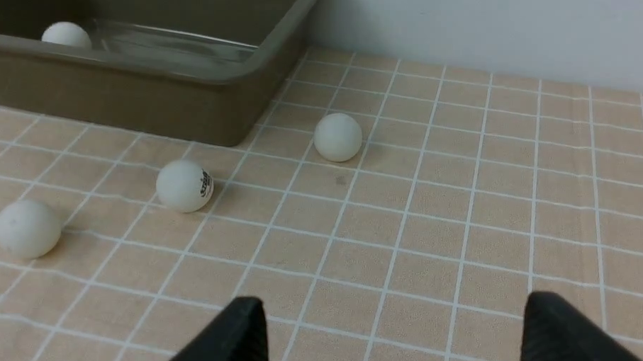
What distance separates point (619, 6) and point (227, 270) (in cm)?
41.3

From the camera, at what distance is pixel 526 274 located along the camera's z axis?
438mm

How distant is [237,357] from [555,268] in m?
0.39

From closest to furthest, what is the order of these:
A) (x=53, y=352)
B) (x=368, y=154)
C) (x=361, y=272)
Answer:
(x=53, y=352), (x=361, y=272), (x=368, y=154)

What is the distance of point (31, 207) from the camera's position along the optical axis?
1.509 feet

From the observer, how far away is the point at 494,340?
399mm

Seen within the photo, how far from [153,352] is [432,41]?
0.40m

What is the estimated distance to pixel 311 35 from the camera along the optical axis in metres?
0.68

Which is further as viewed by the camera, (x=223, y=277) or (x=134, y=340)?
(x=223, y=277)

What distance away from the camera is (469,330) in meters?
0.41

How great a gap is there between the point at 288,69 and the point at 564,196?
0.29 m

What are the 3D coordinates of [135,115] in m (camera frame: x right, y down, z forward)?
(-0.154, -0.055, 0.551)

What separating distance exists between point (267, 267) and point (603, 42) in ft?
1.25

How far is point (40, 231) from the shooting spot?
1.487 ft

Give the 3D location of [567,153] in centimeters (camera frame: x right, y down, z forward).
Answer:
(21.1, -2.3, 53.7)

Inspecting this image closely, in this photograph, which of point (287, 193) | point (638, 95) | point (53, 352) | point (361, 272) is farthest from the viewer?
point (638, 95)

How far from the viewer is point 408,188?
0.51 meters

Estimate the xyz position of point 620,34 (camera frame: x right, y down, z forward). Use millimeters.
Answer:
(277, -136, 576)

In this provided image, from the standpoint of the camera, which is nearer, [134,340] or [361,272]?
[134,340]

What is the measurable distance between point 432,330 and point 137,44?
448mm

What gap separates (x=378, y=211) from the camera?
19.27 inches

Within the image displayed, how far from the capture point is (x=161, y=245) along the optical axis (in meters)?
0.47

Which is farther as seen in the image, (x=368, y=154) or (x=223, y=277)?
(x=368, y=154)
